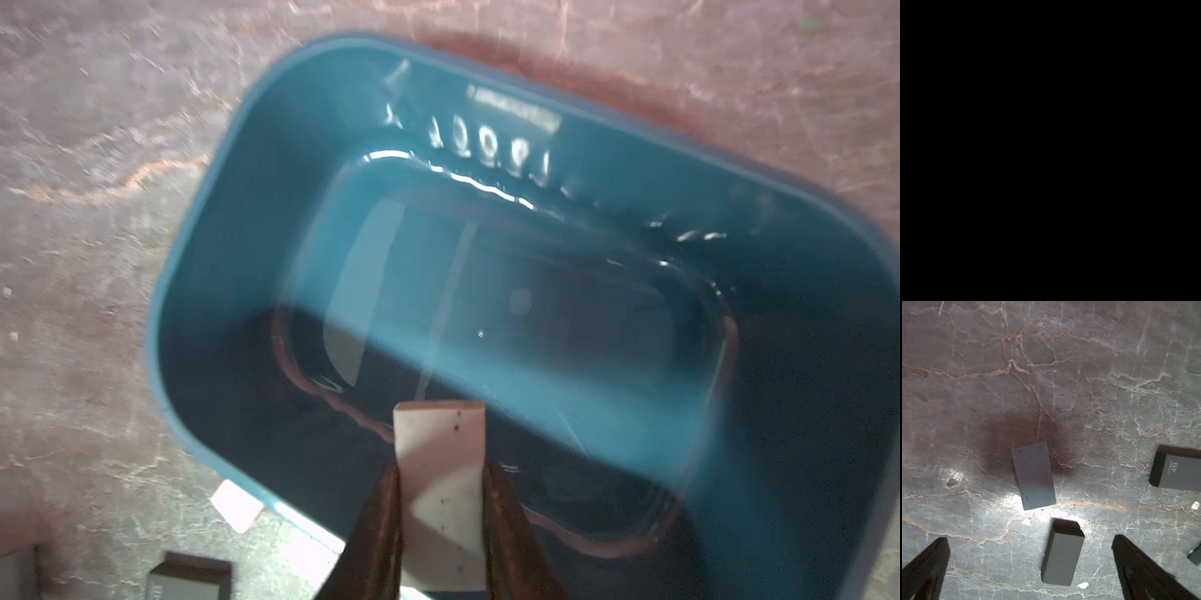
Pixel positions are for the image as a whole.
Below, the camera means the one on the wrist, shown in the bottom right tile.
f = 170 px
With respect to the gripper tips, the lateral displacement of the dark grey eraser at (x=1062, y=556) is 25 mm to the right.
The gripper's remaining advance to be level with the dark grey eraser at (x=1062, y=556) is 20 mm.
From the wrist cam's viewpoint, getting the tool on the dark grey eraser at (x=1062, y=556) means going down.
